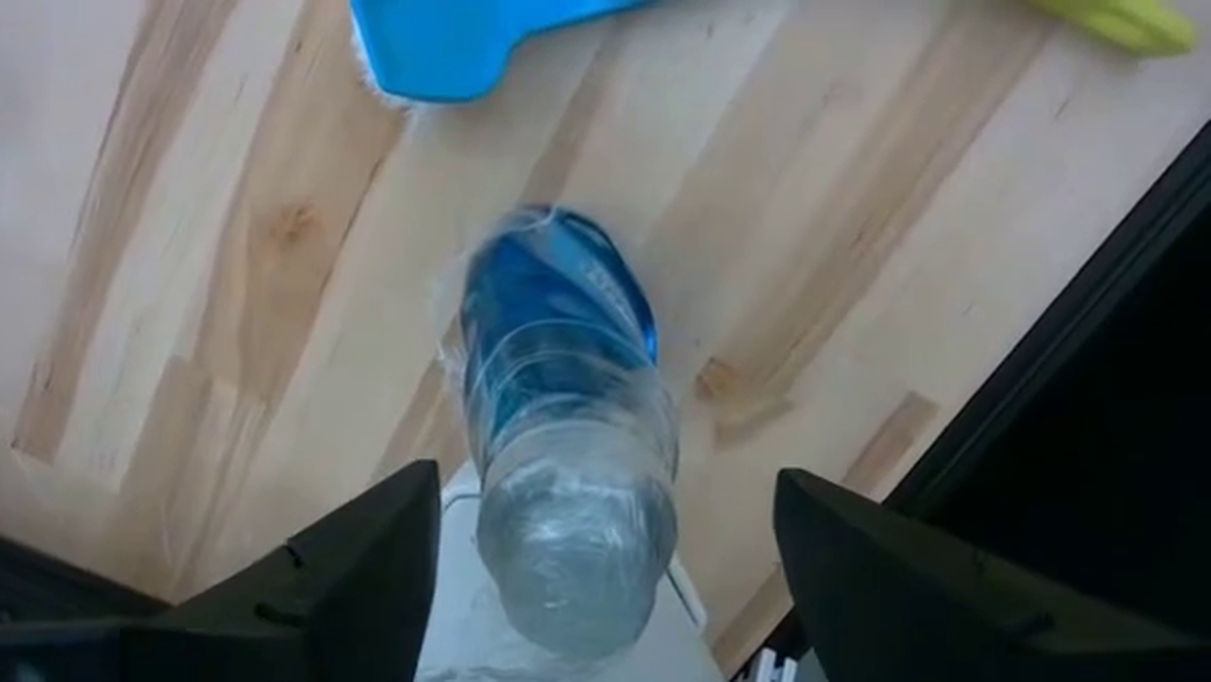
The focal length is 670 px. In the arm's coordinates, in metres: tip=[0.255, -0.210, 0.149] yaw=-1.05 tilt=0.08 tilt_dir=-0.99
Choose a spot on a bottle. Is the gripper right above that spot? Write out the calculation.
Bottle: at (565, 447)
Going straight down, the gripper lands at: (617, 492)
Offset right in the image ~ -0.010 m
Offset up in the image ~ 0.011 m
Image right, in the arm's axes = (cos(yaw), sin(yaw)) = (cos(-1.05), sin(-1.05)) = (0.498, -0.867)
Image up, in the arm's axes = (-sin(yaw), cos(yaw)) = (0.867, 0.498)
Move = offset right * image right + offset up * image up = -0.010 * (0.498, -0.867) + 0.011 * (0.867, 0.498) = (0.005, 0.014) m
Goal = tip + move = (0.255, -0.210) + (0.005, 0.014) = (0.260, -0.196) m
Distance to move = sqrt(0.005**2 + 0.014**2) = 0.015 m
Lined up (within 0.02 m)? 0.015 < 0.02, so yes
